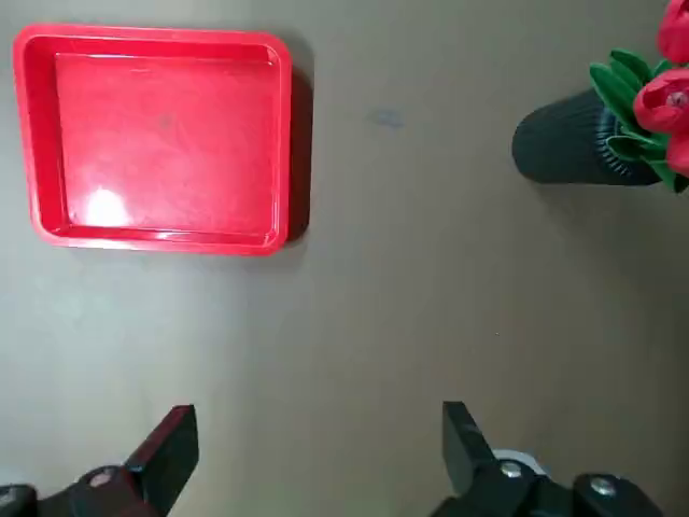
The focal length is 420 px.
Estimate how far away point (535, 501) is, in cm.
8.8
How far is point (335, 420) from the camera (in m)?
0.60
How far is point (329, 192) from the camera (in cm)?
54.2
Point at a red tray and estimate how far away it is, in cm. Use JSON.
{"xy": [156, 128], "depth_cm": 53.1}
